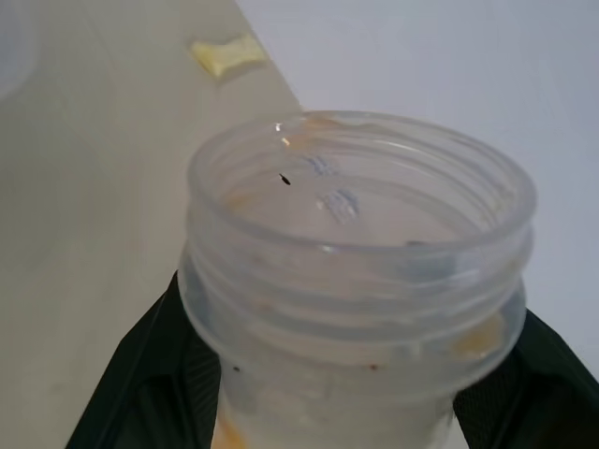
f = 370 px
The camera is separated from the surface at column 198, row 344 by 2.5 inches.
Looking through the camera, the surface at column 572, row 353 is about 2.7 inches away.
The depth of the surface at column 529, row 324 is 2.8 inches.
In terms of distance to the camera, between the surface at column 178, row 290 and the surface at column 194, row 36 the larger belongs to the surface at column 194, row 36.
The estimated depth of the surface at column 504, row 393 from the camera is 2.6 inches.
